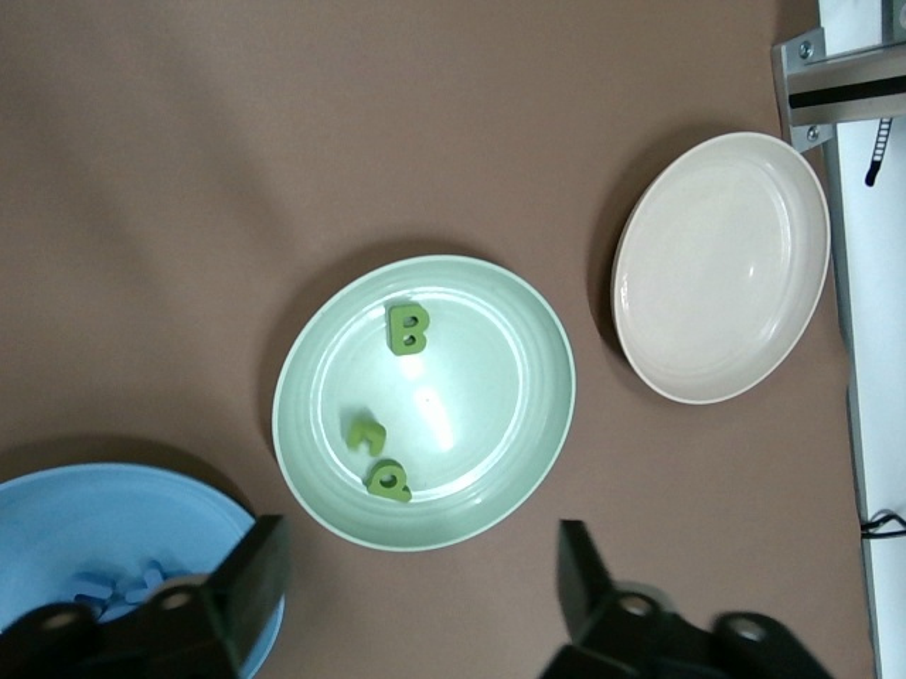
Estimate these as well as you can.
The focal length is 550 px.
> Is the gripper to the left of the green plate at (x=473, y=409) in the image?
yes
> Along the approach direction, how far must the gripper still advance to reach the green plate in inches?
8.5 in
